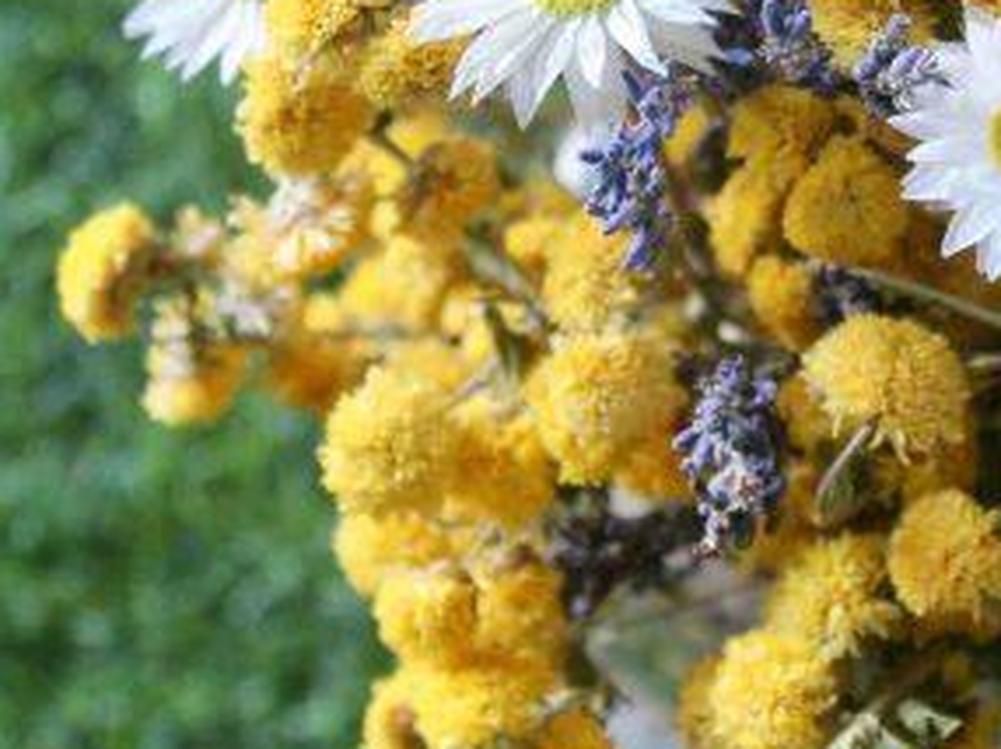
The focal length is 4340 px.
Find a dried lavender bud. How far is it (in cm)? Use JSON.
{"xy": [638, 162], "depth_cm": 49.4}
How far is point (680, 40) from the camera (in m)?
0.501
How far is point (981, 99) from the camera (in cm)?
49.1
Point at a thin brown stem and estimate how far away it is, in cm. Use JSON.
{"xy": [978, 313], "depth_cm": 52.0}
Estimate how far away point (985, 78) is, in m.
0.490
